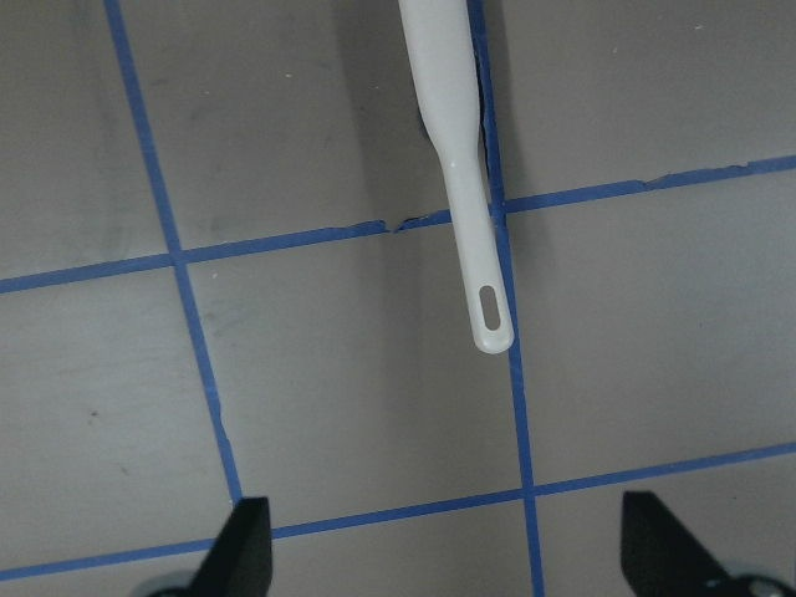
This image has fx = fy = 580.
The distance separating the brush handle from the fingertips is 28.6 cm.
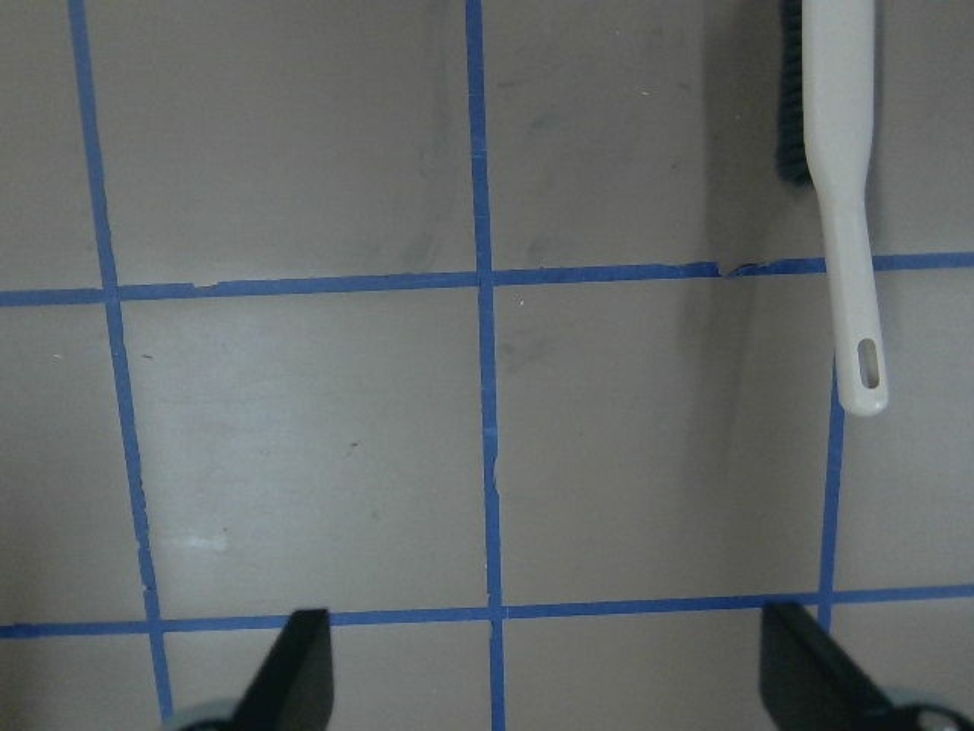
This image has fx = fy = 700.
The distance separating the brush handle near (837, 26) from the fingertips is 37.9 cm.
